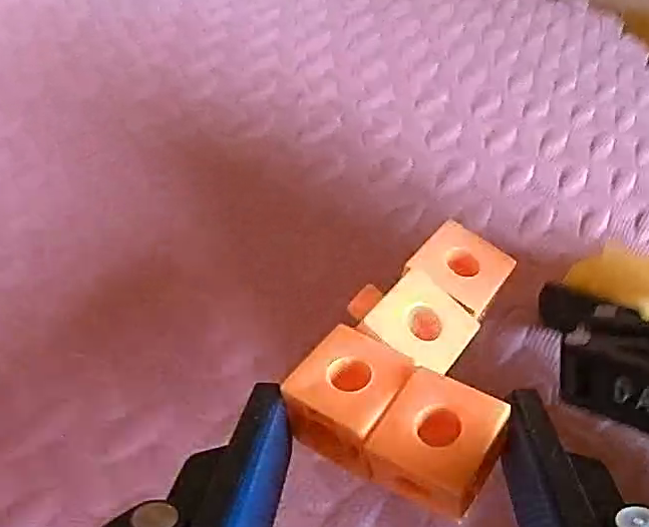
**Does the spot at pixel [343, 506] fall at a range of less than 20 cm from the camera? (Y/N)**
Y.

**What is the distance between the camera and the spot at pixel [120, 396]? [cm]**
18.4 cm.

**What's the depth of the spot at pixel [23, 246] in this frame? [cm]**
22.1 cm.

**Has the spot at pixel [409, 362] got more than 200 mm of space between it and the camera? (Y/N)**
N.

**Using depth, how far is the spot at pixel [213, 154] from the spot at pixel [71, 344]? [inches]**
4.4 in.

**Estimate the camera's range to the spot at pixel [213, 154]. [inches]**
10.7 in.

